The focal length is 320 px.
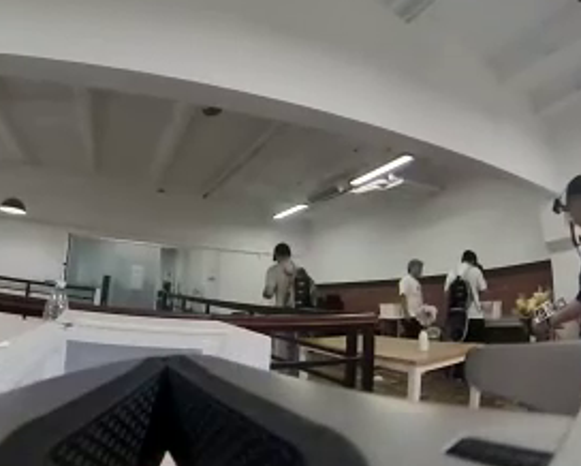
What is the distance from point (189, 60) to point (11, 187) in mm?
3741

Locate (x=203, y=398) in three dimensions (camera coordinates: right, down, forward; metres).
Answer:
(-0.022, 0.050, 0.090)

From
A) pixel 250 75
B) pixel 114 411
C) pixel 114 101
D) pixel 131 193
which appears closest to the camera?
pixel 114 411

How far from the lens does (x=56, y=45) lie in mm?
1118

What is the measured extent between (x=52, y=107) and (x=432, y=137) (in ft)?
11.603

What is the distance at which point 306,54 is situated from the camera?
1907 millimetres

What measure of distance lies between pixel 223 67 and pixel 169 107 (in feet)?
5.454

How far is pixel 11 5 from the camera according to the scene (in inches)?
38.83

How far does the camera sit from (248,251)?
5.183m

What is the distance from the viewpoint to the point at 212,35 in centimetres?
158.2

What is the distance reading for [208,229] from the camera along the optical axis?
15.961 feet

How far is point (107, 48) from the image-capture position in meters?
1.260

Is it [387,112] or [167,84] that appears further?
[387,112]

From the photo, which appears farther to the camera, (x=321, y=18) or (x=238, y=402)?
(x=321, y=18)

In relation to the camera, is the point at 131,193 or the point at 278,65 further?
the point at 131,193

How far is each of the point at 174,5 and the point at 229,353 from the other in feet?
5.910

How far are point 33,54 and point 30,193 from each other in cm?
335.7

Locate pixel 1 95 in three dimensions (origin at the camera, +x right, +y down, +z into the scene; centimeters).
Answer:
(-282.8, -143.1, 218.4)

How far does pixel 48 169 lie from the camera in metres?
3.597

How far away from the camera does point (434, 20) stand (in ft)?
9.179

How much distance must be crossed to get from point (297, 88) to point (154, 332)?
1633 millimetres

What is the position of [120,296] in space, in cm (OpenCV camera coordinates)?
(-233.9, 97.2, 416.2)

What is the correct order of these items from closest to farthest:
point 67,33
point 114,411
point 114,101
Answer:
point 114,411 < point 67,33 < point 114,101
